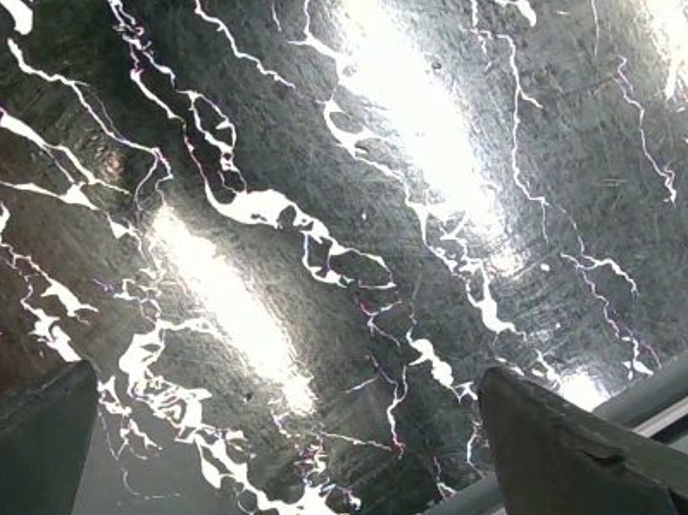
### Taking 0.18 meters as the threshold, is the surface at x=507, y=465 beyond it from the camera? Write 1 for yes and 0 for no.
0

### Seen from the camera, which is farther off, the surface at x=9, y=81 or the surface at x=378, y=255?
the surface at x=378, y=255

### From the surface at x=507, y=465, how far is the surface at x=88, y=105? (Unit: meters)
0.196 meters

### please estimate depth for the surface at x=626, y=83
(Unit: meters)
0.284 meters

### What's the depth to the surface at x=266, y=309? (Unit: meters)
0.284 meters

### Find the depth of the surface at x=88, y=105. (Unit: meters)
0.247 meters

